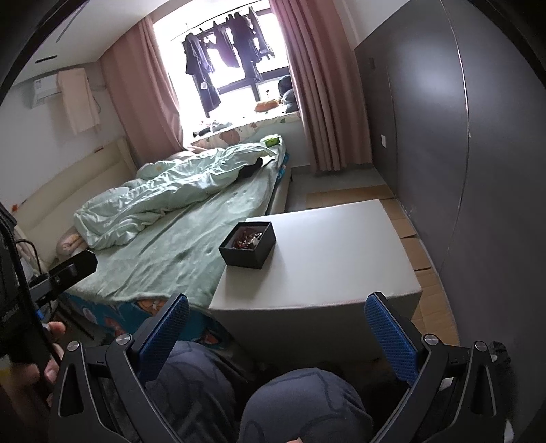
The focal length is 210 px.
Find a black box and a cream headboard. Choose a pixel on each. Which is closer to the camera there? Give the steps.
Black box: pixel (255, 257), depth ≈ 48.0 cm
Cream headboard: pixel (106, 169), depth ≈ 181.1 cm
Depths: 48.0 < 181.1
Answer: black box
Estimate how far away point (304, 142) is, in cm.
189.4
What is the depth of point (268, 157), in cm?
128.8
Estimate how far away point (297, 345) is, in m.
0.481
